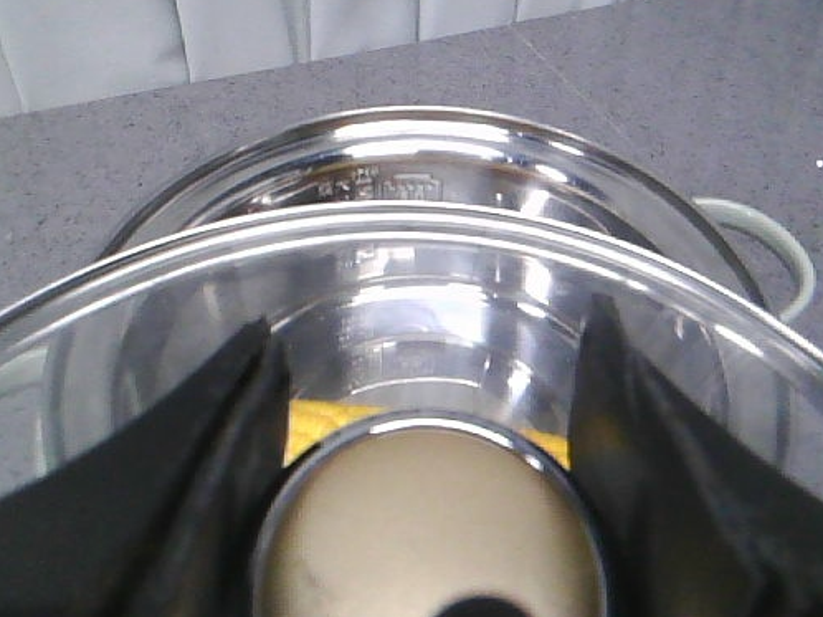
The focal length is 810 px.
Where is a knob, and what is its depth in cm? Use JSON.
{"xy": [432, 543], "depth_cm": 9.5}
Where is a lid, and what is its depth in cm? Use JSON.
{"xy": [415, 344], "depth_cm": 20.6}
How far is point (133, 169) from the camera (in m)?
0.535
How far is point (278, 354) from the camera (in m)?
0.119
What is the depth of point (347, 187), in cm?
35.1
